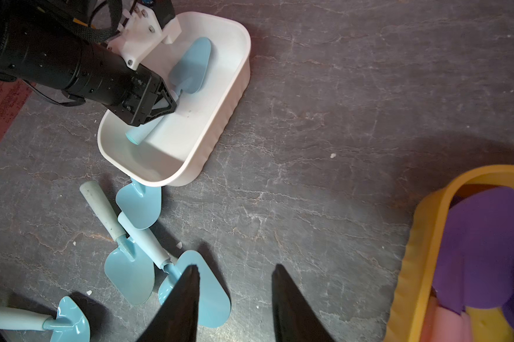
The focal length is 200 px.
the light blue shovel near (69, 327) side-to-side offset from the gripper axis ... Left: 24 centimeters
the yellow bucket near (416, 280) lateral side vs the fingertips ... Right
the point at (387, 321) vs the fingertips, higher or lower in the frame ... Lower
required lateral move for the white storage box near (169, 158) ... Left
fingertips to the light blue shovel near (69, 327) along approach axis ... 9 centimeters
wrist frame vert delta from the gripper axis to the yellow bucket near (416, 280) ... Down: 7 centimeters
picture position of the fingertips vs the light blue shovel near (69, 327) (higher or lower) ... Higher
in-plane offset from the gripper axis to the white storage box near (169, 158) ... Left: 11 centimeters, down: 5 centimeters
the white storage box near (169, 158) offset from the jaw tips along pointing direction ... 23 centimeters
